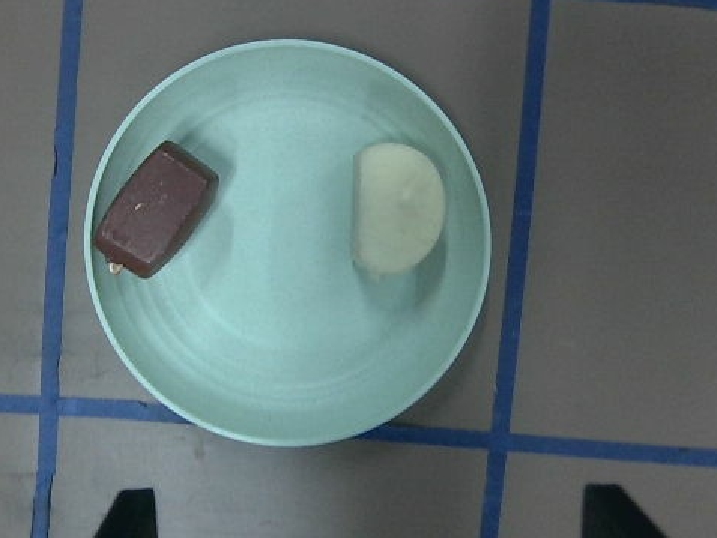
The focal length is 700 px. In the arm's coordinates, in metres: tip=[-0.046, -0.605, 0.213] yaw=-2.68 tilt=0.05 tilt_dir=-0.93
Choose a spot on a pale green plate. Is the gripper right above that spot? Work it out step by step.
Pale green plate: at (257, 334)
Where the gripper would land: (338, 340)
Gap right in the image ≈ -0.042 m
Gap up in the image ≈ 0.003 m
Image right, in the arm's axes = (cos(yaw), sin(yaw)) = (cos(-2.68), sin(-2.68)) = (-0.895, -0.445)
Image up, in the arm's axes = (-sin(yaw), cos(yaw)) = (0.445, -0.895)
Move = gap right × image right + gap up × image up = -0.042 × (-0.895, -0.445) + 0.003 × (0.445, -0.895) = (0.039, 0.016) m
Target = tip + move = (-0.046, -0.605) + (0.039, 0.016) = (-0.007, -0.589) m
Distance to move = √(0.039² + 0.016²) = 0.042 m
Lined up (within 0.02 m)? 0.042 ≥ 0.02, so no
